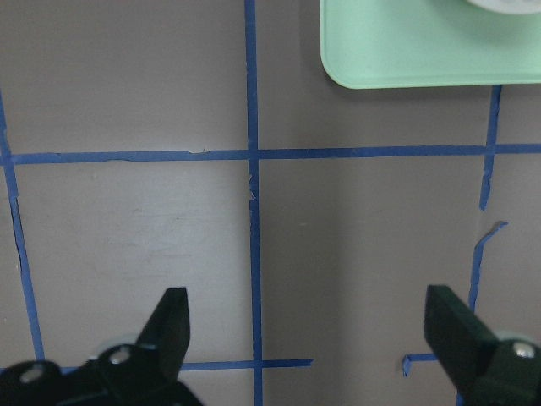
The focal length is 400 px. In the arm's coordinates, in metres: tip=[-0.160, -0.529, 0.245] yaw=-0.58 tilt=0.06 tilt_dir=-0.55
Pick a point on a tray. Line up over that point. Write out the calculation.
Tray: at (378, 42)
Going straight down, the gripper lands at: (279, 189)
Error right in the picture ≈ 0.095 m
Error up in the picture ≈ 0.140 m
Picture right, in the arm's axes = (cos(yaw), sin(yaw)) = (cos(-0.58), sin(-0.58)) = (0.836, -0.548)
Picture up, in the arm's axes = (-sin(yaw), cos(yaw)) = (0.548, 0.836)
Move = error right × picture right + error up × picture up = 0.095 × (0.836, -0.548) + 0.140 × (0.548, 0.836) = (0.156, 0.065) m
Target = tip + move = (-0.160, -0.529) + (0.156, 0.065) = (-0.004, -0.464) m
Distance to move = √(0.156² + 0.065²) = 0.169 m
Lined up before the move (within 0.02 m)? 0.169 ≥ 0.02, so no
